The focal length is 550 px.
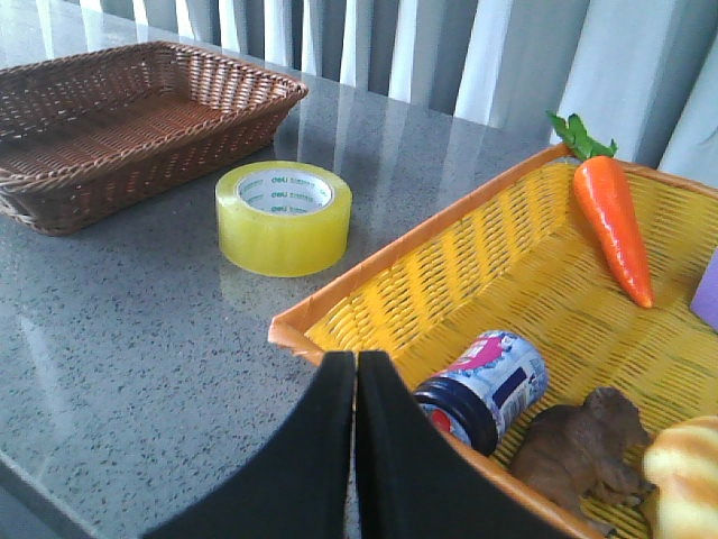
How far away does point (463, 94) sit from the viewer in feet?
2.56

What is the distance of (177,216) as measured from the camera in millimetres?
496

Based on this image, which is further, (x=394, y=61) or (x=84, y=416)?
(x=394, y=61)

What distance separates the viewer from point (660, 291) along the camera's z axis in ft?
1.48

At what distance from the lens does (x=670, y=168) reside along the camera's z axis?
66.2 centimetres

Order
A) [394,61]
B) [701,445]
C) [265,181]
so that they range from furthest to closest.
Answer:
[394,61]
[265,181]
[701,445]

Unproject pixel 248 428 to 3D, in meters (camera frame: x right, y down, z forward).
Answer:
(-0.061, 0.098, 0.317)

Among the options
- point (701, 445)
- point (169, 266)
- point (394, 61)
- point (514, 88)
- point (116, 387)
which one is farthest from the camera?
point (394, 61)

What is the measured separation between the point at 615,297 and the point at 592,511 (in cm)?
20.5

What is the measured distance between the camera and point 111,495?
0.913 feet

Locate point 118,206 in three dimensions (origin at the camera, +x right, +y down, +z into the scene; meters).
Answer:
(-0.207, -0.044, 0.485)

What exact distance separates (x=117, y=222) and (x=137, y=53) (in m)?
0.30

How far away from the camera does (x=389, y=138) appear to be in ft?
2.26

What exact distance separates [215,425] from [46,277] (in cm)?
19.2

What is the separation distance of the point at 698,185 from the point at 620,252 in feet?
0.34

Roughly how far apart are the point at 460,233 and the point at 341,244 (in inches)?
4.37

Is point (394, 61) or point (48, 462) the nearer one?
point (48, 462)

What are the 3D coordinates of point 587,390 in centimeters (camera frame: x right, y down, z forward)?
(14.9, 8.6, 35.7)

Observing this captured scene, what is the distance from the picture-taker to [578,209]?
508 millimetres

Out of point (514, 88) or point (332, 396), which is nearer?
point (332, 396)

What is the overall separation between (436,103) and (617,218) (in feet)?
1.41

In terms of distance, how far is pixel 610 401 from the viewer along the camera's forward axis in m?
0.30

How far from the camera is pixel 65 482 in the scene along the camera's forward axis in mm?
282
